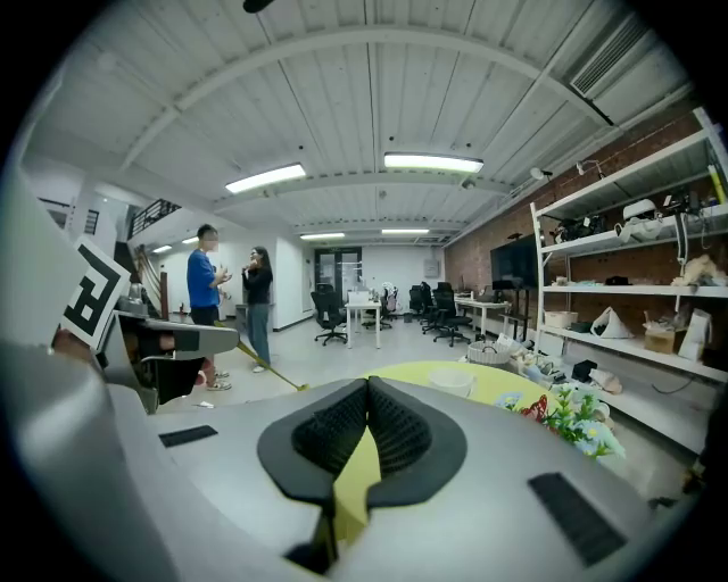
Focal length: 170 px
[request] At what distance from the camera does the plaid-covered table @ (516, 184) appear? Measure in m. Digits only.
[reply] no plaid-covered table in view
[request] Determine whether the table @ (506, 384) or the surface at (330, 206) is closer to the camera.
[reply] table @ (506, 384)
